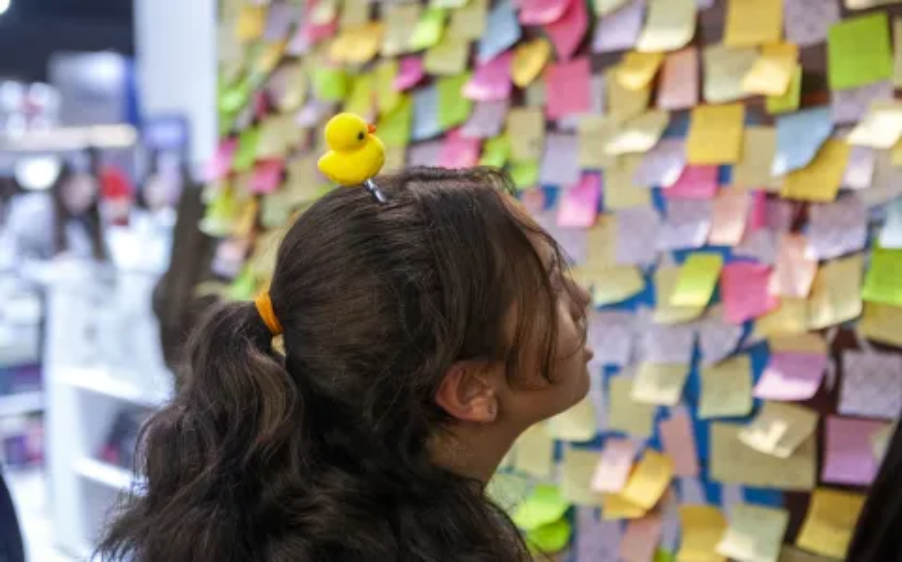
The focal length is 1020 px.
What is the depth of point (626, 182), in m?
1.721
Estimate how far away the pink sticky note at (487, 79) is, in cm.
188.7
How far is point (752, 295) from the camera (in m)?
1.572
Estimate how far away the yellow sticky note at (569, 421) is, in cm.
182.2
